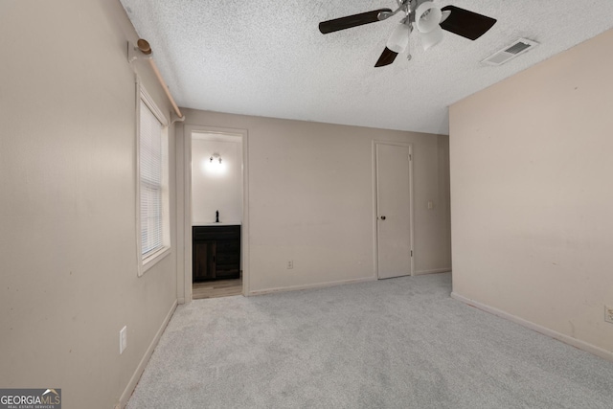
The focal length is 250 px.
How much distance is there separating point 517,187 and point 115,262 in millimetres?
3346

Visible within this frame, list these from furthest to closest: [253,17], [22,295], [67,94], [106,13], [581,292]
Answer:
[581,292] → [253,17] → [106,13] → [67,94] → [22,295]

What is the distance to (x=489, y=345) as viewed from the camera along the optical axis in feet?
6.63

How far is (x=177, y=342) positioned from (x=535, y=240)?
10.9 ft

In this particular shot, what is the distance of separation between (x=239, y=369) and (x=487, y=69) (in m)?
3.29

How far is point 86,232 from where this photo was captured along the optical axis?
112cm

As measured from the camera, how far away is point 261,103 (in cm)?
296

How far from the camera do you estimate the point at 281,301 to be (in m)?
3.02

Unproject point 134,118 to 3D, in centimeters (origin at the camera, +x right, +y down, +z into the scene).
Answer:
(-117, -59, 168)

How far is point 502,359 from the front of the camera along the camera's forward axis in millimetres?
1827

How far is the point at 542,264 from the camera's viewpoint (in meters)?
2.23

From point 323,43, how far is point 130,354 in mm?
2527

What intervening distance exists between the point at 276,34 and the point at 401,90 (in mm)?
1532

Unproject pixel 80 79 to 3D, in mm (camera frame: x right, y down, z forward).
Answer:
(-989, -546, 1082)

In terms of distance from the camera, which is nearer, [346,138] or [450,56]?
[450,56]

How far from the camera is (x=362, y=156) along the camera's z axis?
3832 millimetres

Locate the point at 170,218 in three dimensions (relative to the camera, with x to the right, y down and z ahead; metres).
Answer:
(-1.55, 0.16, 2.83)

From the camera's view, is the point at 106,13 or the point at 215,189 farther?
the point at 215,189

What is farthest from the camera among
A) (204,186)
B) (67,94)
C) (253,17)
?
(204,186)

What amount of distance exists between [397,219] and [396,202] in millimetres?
281

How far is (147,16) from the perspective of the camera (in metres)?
1.62

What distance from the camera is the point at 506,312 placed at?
2.50 meters
